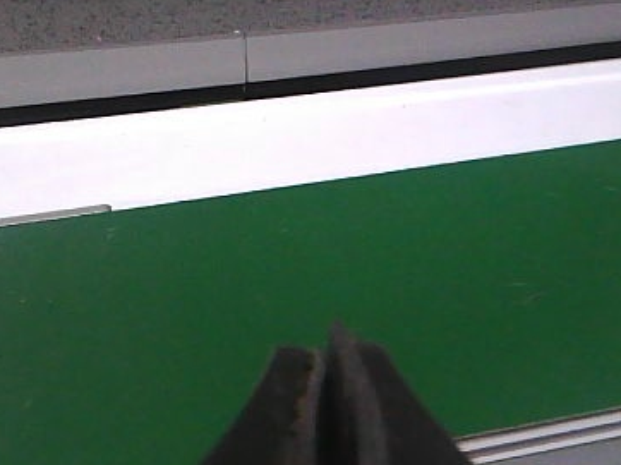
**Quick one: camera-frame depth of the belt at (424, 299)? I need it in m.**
0.368 m.

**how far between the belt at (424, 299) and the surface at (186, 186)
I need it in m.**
0.199 m.

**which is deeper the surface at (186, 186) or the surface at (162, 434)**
The surface at (186, 186).

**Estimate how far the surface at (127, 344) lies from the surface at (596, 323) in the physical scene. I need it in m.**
0.198 m.

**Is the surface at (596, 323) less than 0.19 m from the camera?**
No.

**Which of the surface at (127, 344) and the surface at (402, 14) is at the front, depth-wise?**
The surface at (127, 344).

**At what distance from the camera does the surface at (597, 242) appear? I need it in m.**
0.390 m.

